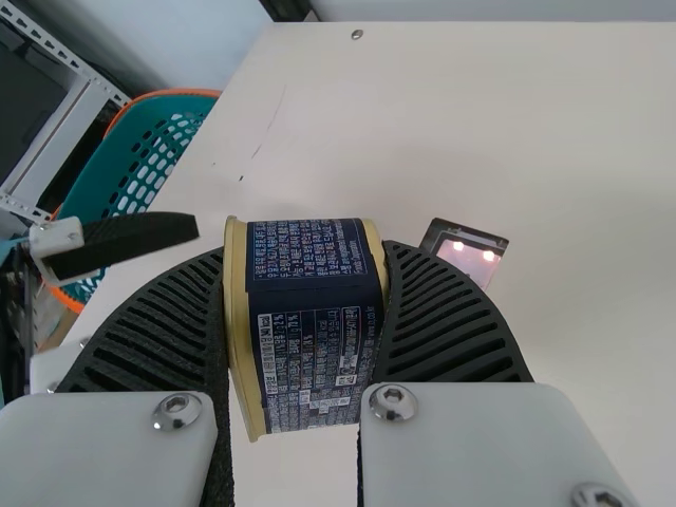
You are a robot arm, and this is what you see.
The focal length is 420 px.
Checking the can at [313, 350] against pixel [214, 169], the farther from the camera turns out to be pixel [214, 169].
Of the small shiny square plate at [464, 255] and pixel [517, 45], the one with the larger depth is pixel [517, 45].
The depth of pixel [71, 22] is 1093 mm.
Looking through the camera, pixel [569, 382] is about 247 mm away.
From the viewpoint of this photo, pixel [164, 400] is 62 mm away.
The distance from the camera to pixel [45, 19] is 1091 mm.
